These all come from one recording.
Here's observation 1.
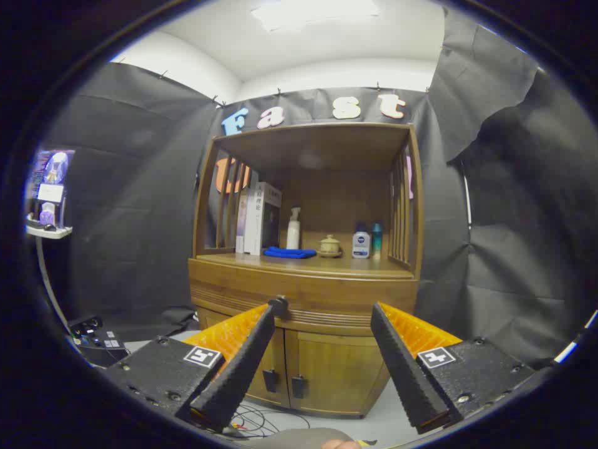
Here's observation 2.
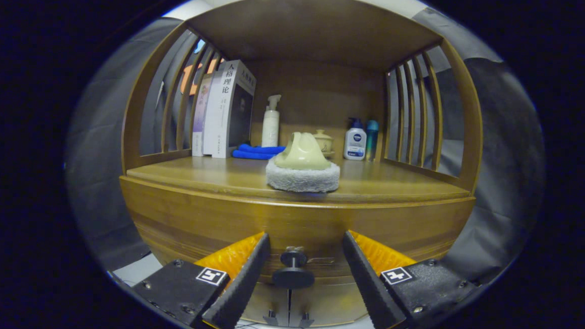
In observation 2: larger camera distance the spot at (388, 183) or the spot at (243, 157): the spot at (243, 157)
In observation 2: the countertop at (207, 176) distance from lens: 170mm
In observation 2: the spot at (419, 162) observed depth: 277mm
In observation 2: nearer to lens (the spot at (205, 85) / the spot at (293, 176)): the spot at (293, 176)
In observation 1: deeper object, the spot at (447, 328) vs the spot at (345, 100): the spot at (345, 100)
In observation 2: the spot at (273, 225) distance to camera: 133mm
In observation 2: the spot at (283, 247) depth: 135mm
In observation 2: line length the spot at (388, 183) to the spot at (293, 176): 128mm
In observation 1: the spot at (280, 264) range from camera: 491mm
